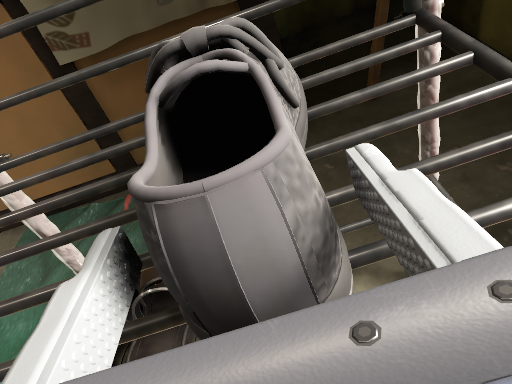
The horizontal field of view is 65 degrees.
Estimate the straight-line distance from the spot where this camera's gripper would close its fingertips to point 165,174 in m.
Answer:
0.045

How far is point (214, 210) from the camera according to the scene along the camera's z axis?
4.31 inches

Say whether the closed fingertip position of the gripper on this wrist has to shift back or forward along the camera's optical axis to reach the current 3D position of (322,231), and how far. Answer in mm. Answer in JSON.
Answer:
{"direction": "back", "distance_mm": 26}

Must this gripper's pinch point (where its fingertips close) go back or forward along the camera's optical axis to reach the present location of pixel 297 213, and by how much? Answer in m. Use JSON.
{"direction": "back", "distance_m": 0.037}

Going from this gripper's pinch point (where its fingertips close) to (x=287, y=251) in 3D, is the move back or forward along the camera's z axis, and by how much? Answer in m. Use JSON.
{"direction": "back", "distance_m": 0.039}

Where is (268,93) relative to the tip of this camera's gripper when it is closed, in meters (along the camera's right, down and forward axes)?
(0.012, -0.046, 0.006)

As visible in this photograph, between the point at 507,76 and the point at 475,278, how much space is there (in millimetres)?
241

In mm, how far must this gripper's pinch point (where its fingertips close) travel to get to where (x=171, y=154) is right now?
81

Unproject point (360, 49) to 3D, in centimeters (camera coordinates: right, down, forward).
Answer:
(32.1, -43.7, 123.5)

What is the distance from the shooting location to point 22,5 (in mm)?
747

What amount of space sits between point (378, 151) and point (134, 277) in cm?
9.9

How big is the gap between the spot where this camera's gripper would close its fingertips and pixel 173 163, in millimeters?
77

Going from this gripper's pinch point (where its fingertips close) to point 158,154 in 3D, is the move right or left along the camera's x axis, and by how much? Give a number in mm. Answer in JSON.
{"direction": "left", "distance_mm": 33}

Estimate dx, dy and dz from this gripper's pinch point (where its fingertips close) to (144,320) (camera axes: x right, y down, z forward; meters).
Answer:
(-0.047, 0.055, 0.039)

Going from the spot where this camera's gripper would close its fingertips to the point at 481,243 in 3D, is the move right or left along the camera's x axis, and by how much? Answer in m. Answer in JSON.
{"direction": "right", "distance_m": 0.054}

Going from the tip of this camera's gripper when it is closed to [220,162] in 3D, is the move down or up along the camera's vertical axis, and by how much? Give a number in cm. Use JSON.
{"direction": "up", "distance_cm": 2.4}

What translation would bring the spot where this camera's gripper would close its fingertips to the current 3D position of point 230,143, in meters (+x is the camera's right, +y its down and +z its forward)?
(-0.009, -0.037, 0.094)

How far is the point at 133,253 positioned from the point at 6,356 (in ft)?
2.568

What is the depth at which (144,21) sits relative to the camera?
770 mm

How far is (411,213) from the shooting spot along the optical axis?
101mm
